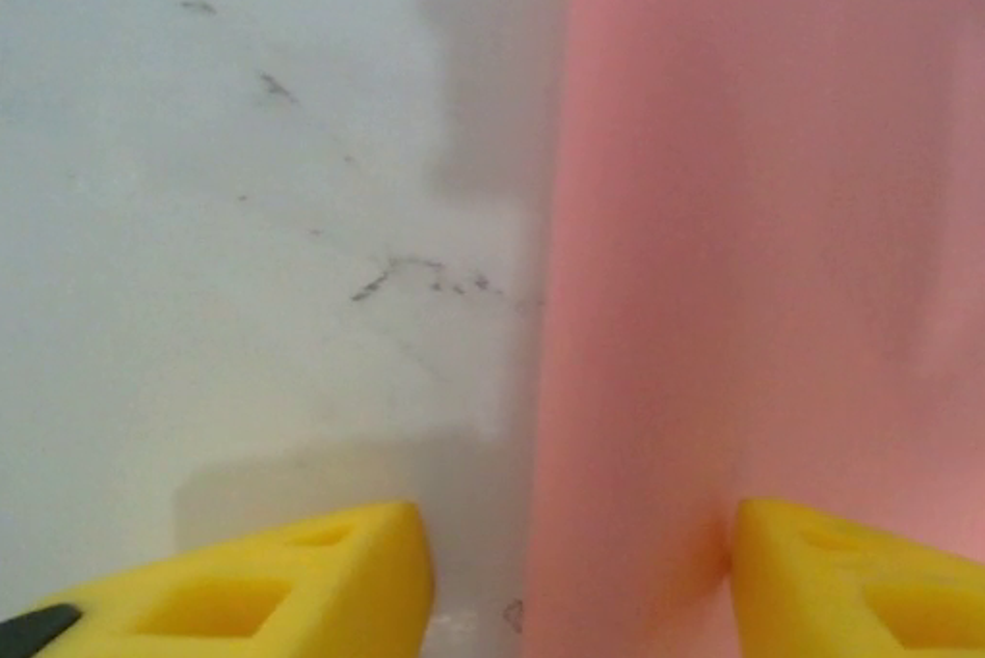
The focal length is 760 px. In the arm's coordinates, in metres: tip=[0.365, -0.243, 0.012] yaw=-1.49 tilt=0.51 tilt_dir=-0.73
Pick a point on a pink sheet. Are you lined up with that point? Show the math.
Pink sheet: at (845, 51)
Where the gripper would land: (571, 532)
Error right in the picture ≈ 0.037 m
Error up in the picture ≈ 0.060 m
Picture right, in the arm's axes = (cos(yaw), sin(yaw)) = (cos(-1.49), sin(-1.49)) = (0.081, -0.997)
Picture up, in the arm's axes = (-sin(yaw), cos(yaw)) = (0.997, 0.081)
Move = error right × picture right + error up × picture up = 0.037 × (0.081, -0.997) + 0.060 × (0.997, 0.081) = (0.063, -0.032) m
Target = tip + move = (0.365, -0.243) + (0.063, -0.032) = (0.428, -0.275) m
Length of the move = √(0.063² + (-0.032)²) = 0.071 m
Lined up (within 0.02 m)? 0.071 ≥ 0.02, so no
